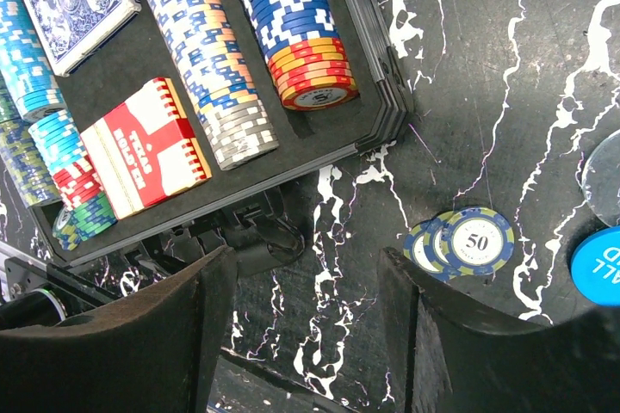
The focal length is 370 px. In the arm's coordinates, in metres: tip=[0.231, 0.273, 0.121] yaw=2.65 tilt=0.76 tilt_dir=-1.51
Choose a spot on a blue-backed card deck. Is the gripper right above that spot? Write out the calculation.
Blue-backed card deck: at (75, 23)
Going straight down, the gripper lands at: (383, 200)
Offset right in the picture ~ -0.186 m
Offset up in the picture ~ 0.112 m
Picture right, in the arm's axes = (cos(yaw), sin(yaw)) = (cos(2.65), sin(2.65)) = (-0.882, 0.472)
Picture up, in the arm's axes = (-sin(yaw), cos(yaw)) = (-0.472, -0.882)
Move = offset right * picture right + offset up * picture up = -0.186 * (-0.882, 0.472) + 0.112 * (-0.472, -0.882) = (0.111, -0.187) m
Target = tip + move = (0.231, 0.273) + (0.111, -0.187) = (0.342, 0.086) m
Length of the move = sqrt(0.111**2 + (-0.187)**2) = 0.217 m
Lined up (within 0.02 m)? 0.217 >= 0.02, so no
